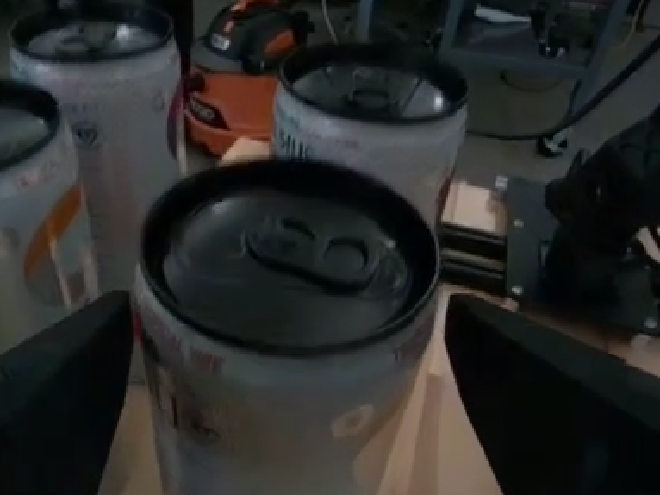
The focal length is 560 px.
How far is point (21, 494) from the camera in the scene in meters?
0.06

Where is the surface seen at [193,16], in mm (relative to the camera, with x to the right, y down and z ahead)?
(-809, -1373, 3188)

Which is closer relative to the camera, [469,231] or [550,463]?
[550,463]

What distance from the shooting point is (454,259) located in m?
0.56

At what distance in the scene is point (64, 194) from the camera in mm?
126

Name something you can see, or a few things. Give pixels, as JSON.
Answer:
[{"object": "white can", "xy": [285, 342]}]

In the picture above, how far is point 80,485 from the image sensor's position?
7.6 centimetres

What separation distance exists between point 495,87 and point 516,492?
313.5cm

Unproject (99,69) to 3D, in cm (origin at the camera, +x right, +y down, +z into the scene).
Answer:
(-7.2, -5.5, 16.4)

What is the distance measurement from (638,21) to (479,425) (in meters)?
4.53

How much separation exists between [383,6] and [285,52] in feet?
5.23

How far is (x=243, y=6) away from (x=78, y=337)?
219.8 centimetres

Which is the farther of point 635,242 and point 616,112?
point 616,112

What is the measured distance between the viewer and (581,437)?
76mm

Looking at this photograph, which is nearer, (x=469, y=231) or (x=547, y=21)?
(x=469, y=231)

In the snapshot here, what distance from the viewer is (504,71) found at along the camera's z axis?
10.403 feet

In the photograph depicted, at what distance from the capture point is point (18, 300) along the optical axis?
12.3 centimetres

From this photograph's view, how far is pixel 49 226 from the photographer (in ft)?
0.40
